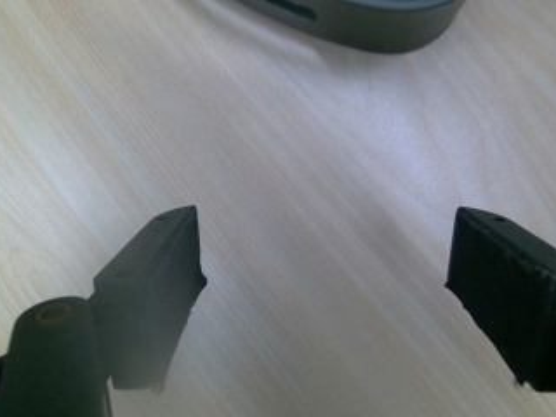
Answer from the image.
the spot at pixel (x=183, y=146) depth from viewpoint (cm) ... 16.4
distance camera to the spot at pixel (x=555, y=44) (cm) ... 14.1
camera range to the spot at pixel (x=249, y=365) (cm) ... 17.0
distance the spot at pixel (x=249, y=365) to the spot at pixel (x=428, y=219) (cm) ... 10.1
range to the spot at pixel (x=35, y=138) (cm) ... 17.2
distance camera to the spot at pixel (x=91, y=91) (cm) ... 16.7
distance camera to the spot at pixel (x=428, y=219) (cm) ... 15.4
